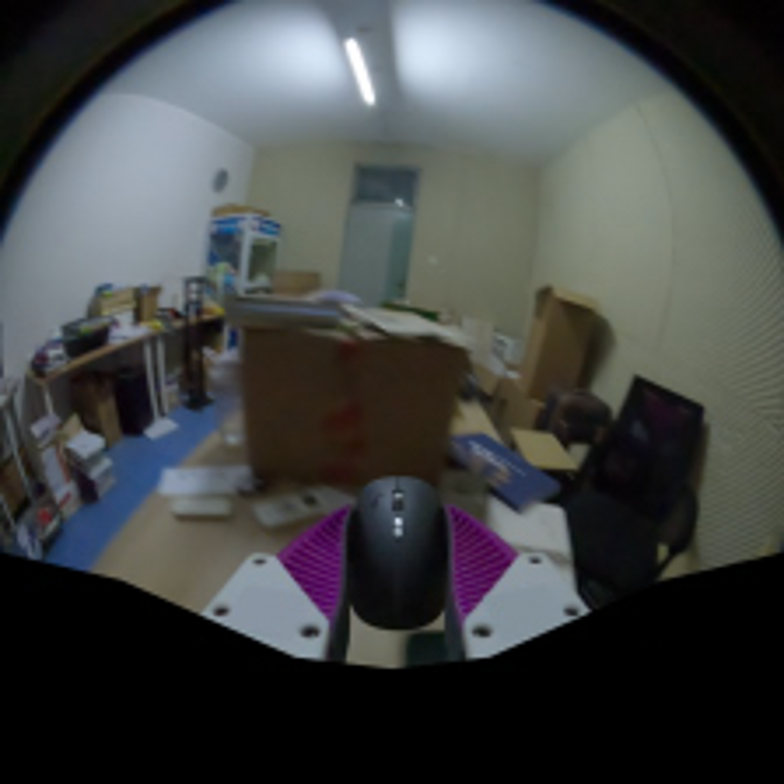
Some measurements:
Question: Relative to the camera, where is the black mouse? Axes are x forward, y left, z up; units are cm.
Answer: [12.1, -0.2, -6.6]

